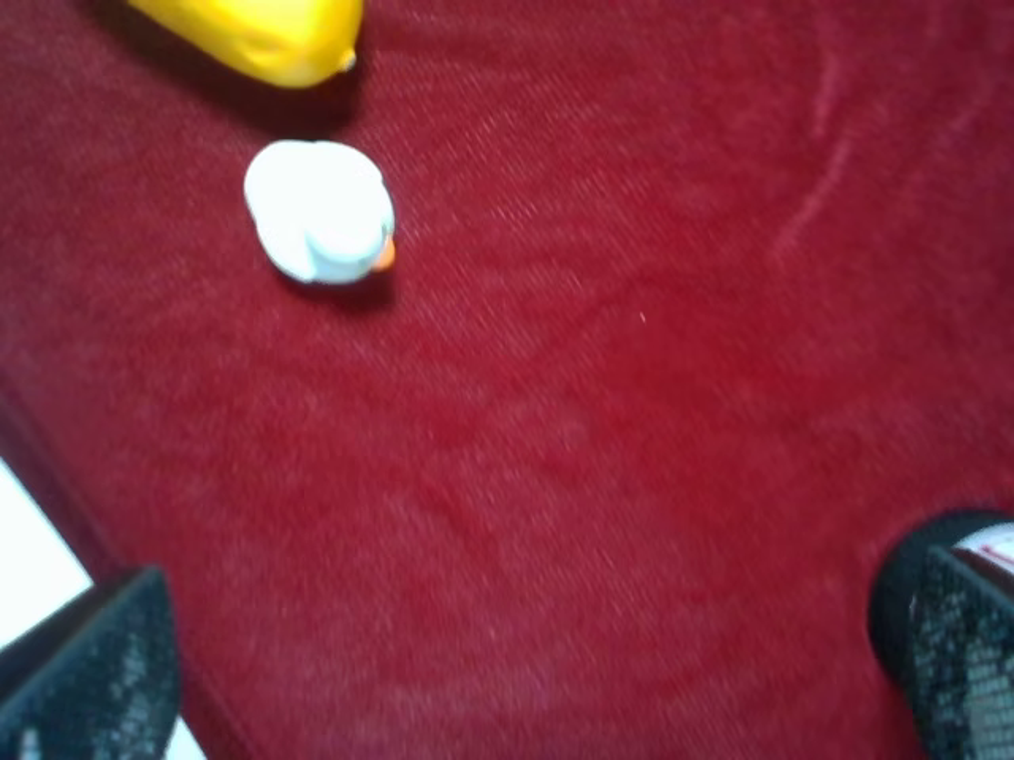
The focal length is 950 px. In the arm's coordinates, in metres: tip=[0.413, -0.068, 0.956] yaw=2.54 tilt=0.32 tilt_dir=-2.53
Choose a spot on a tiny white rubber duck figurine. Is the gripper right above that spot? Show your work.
Tiny white rubber duck figurine: pixel (319, 201)
Going straight down, the gripper lands at: (442, 411)
Offset right in the image ~ -0.040 m
Offset up in the image ~ 0.072 m
Image right, in the arm's axes = (cos(yaw), sin(yaw)) = (cos(2.54), sin(2.54)) = (-0.824, 0.566)
Image up, in the arm's axes = (-sin(yaw), cos(yaw)) = (-0.566, -0.824)
Move = offset right * image right + offset up * image up = -0.040 * (-0.824, 0.566) + 0.072 * (-0.566, -0.824) = (-0.008, -0.082) m
Target = tip + move = (0.413, -0.068) + (-0.008, -0.082) = (0.405, -0.150) m
Distance to move = sqrt((-0.008)**2 + (-0.082)**2) = 0.082 m
Lined up (within 0.02 m)? 0.082 >= 0.02, so no
